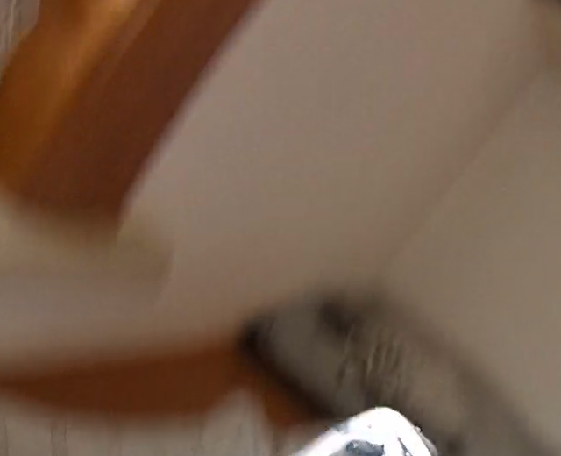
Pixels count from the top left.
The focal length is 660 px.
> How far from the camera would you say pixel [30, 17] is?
Close to 314 mm.
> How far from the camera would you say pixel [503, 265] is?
Close to 831 mm.
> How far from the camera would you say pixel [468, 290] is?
Close to 850 mm.
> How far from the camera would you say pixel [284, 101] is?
Close to 457 mm.
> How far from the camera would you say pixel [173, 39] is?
Close to 315 mm.
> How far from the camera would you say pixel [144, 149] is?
Close to 350 mm.
